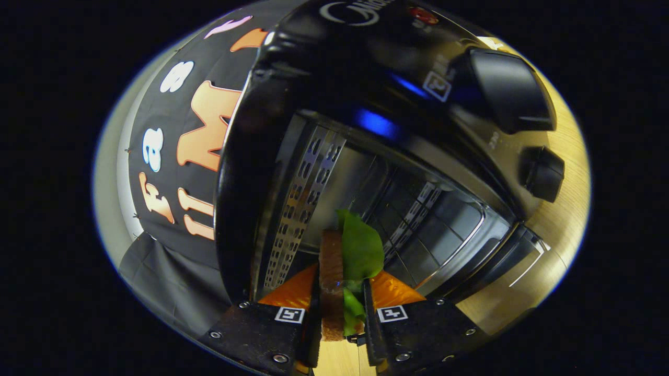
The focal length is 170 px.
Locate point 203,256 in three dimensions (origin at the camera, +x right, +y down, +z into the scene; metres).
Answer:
(-0.753, 0.388, 0.658)

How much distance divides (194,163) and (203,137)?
0.380 ft

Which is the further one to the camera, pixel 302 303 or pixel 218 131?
pixel 218 131

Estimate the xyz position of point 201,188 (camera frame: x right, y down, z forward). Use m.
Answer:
(-0.521, -0.026, 0.492)

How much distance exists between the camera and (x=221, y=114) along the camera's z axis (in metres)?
0.38

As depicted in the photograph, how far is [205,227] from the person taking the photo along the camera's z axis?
0.58 metres

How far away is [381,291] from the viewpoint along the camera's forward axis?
8.7 cm

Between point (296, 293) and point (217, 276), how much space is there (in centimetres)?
98.1

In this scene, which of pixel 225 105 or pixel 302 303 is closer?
pixel 302 303

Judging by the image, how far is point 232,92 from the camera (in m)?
0.35

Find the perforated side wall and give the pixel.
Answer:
(298, 203)

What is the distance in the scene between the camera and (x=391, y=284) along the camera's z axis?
0.313 ft

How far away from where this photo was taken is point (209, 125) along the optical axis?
38.3 cm

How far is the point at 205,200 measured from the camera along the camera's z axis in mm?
520

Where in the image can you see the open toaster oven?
[366, 173]

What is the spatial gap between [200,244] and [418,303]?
0.97m

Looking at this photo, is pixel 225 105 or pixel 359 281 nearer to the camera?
pixel 359 281

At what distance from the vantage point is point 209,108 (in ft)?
1.16

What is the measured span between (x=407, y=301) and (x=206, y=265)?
1054 millimetres
